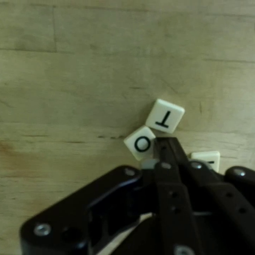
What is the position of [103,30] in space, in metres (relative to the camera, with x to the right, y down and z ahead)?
(-0.013, -0.052, 0.139)

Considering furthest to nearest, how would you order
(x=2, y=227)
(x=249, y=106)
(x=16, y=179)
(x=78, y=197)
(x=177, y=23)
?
(x=2, y=227) → (x=16, y=179) → (x=249, y=106) → (x=177, y=23) → (x=78, y=197)

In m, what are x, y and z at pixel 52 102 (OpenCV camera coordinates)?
(-0.047, -0.015, 0.159)

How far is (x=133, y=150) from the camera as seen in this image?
0.576 ft

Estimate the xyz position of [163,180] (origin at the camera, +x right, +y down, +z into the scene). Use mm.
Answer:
(15, 23, 112)

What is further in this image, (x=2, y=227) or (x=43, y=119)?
(x=2, y=227)

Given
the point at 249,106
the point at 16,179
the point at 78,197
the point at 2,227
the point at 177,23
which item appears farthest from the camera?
the point at 2,227

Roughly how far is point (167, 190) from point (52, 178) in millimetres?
114

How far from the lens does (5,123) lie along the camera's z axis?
16.6cm

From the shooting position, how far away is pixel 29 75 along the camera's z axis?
15.0cm

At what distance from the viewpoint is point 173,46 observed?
0.472ft

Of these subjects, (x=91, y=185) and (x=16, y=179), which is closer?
(x=91, y=185)

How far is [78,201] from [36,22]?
9.7cm

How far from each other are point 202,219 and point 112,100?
0.089 m

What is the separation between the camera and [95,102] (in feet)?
0.523

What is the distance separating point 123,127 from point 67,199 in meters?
0.077

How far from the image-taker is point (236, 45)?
5.67 inches

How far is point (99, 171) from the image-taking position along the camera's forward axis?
0.614 feet

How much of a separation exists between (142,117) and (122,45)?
0.151 feet

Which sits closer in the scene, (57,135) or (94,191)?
(94,191)

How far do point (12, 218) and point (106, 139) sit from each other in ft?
0.363

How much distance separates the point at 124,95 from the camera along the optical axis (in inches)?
6.19

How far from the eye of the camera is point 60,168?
0.185 m
